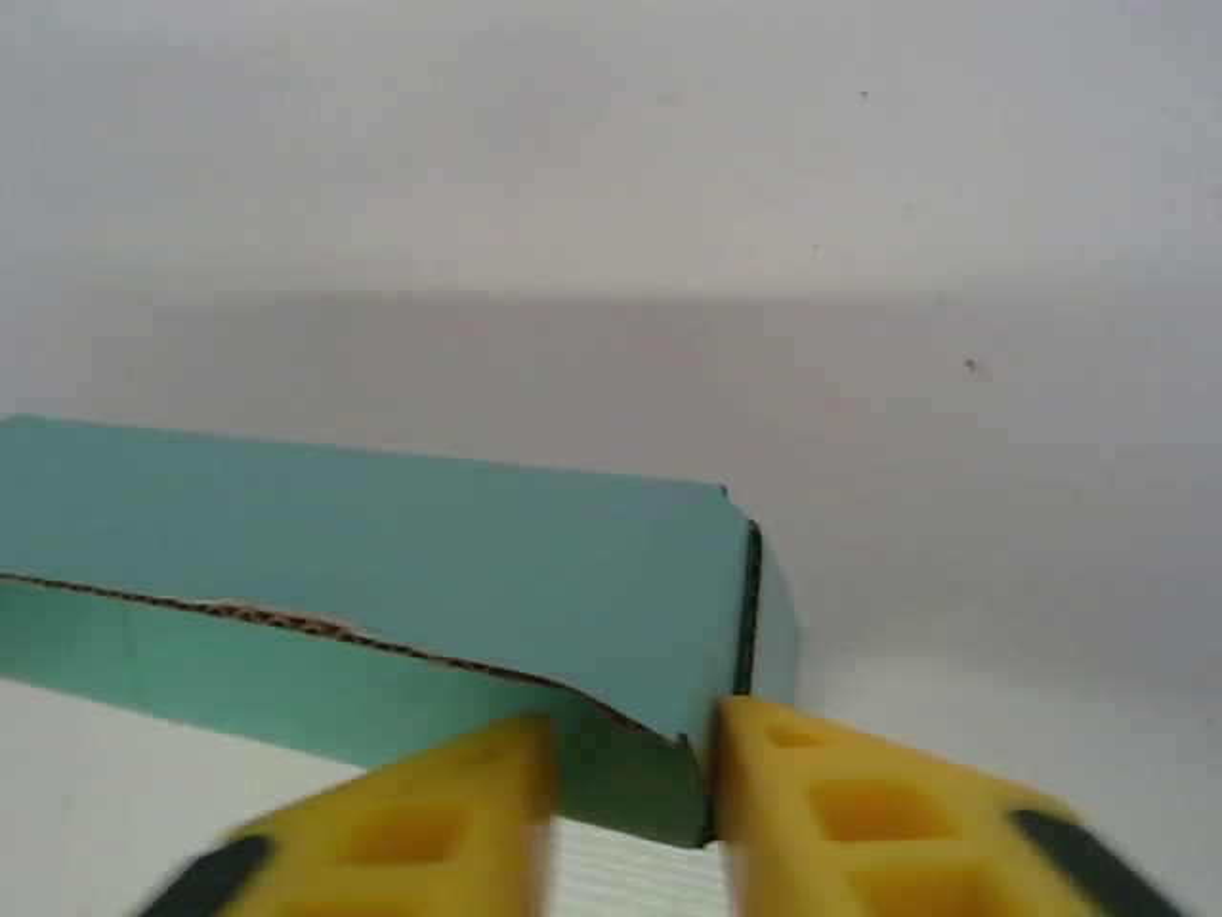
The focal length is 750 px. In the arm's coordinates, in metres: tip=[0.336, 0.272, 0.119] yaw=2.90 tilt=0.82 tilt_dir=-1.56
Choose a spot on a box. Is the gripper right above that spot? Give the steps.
Box: at (382, 535)
Spot straight below the gripper: (622, 741)
Gap right in the picture ≈ -0.031 m
Gap up in the picture ≈ 0.026 m
Picture right, in the arm's axes = (cos(yaw), sin(yaw)) = (cos(2.90), sin(2.90)) = (-0.971, 0.239)
Picture up, in the arm's axes = (-sin(yaw), cos(yaw)) = (-0.239, -0.971)
Move = gap right × picture right + gap up × picture up = -0.031 × (-0.971, 0.239) + 0.026 × (-0.239, -0.971) = (0.024, -0.033) m
Goal = tip + move = (0.336, 0.272) + (0.024, -0.033) = (0.360, 0.239) m
Distance to move = √(0.024² + (-0.033)²) = 0.041 m
Lined up (within 0.02 m)? 0.041 ≥ 0.02, so no
